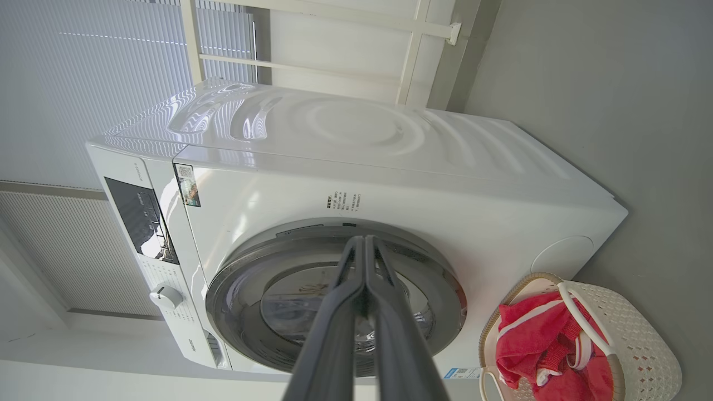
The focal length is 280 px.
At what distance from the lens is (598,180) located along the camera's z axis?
0.51 m

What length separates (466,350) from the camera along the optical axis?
66.2cm

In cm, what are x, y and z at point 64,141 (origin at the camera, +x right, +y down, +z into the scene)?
(-146.2, -40.7, 132.6)

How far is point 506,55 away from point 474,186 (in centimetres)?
70.6

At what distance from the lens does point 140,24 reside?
110.0cm

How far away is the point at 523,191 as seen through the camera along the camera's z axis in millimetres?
412

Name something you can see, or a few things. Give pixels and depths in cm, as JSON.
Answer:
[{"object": "red clothes", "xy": [540, 345], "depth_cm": 43.3}, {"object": "cream basket", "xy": [640, 351], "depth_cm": 32.6}, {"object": "washing machine", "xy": [356, 178], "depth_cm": 38.9}]

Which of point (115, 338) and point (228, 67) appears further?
point (115, 338)

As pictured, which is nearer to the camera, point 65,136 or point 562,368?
point 562,368

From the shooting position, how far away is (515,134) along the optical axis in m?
0.65

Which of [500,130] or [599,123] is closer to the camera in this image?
[599,123]

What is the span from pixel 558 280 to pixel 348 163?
1.202 ft

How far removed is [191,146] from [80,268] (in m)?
2.12

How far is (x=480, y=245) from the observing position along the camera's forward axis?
1.492 feet

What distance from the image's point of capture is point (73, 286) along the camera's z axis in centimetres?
183.8

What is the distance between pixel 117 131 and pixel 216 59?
939 millimetres

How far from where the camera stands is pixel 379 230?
15.83 inches

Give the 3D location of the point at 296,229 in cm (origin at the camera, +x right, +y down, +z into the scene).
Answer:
(-8.8, 1.1, 41.3)
